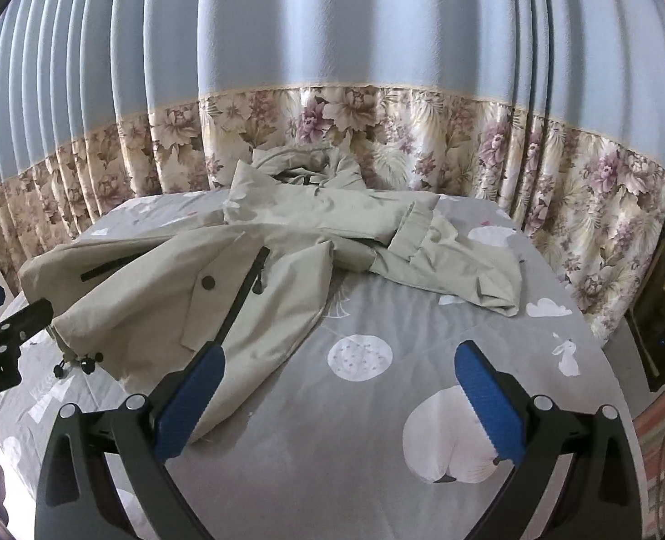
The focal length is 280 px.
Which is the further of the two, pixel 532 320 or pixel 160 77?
pixel 160 77

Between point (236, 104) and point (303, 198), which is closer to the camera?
point (303, 198)

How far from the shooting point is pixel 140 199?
65.9 cm

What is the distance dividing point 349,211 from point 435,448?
31.5 cm

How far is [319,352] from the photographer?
257 mm

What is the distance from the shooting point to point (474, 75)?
1.650ft

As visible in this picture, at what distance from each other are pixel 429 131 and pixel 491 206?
0.220 metres

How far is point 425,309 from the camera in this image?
0.298 meters

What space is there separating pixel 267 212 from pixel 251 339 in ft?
0.752

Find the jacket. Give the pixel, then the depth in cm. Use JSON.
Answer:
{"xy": [246, 293], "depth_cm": 29.5}

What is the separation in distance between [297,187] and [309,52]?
0.342m

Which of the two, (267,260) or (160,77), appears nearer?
(267,260)

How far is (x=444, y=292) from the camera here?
1.026 feet

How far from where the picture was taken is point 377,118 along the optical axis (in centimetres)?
62.6

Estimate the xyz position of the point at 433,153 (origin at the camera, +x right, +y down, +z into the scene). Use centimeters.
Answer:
(23.4, -27.1, 58.4)

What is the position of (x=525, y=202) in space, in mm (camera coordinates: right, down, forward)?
(514, -180, 604)

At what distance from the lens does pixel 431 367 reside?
23.7cm

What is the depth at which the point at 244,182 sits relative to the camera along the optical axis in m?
0.463
